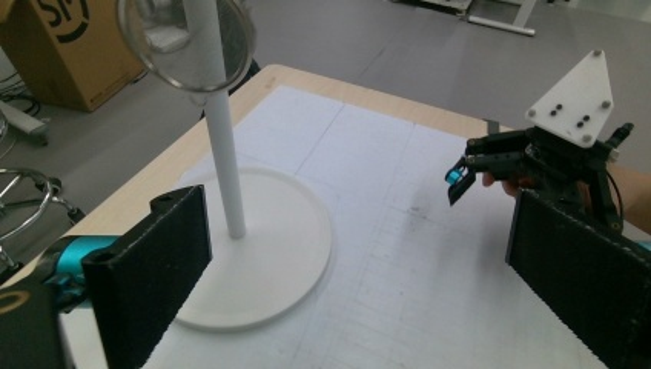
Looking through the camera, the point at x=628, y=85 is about 207.9 centimetres away.
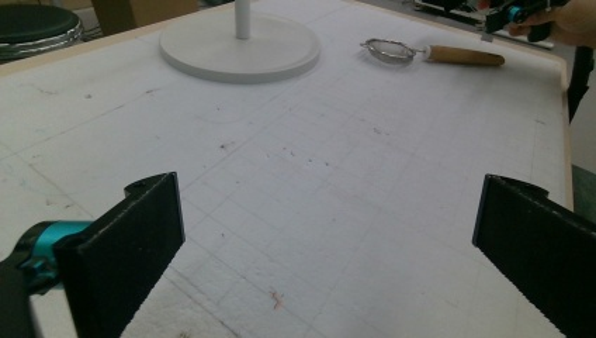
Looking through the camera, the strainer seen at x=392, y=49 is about 43.8 centimetres away.
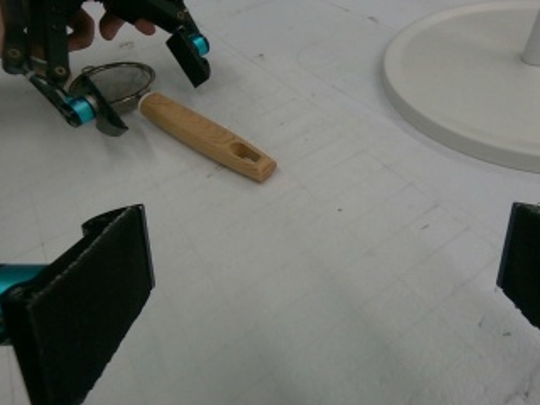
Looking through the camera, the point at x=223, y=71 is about 32.1 centimetres away.
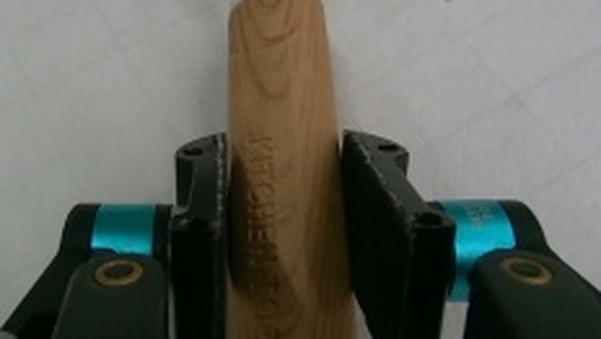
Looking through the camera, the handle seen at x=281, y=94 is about 9.2 centimetres away.
